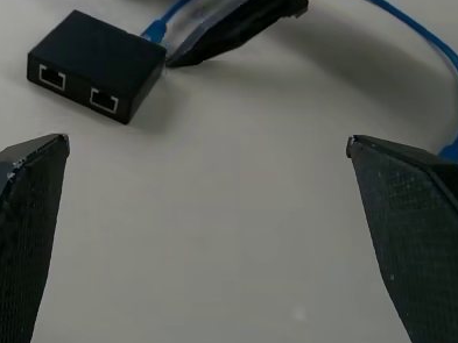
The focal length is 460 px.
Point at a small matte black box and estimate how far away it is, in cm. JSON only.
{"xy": [89, 61], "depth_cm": 22.5}
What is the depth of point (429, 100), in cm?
29.8
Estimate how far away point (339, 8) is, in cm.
34.8
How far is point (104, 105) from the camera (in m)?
0.22
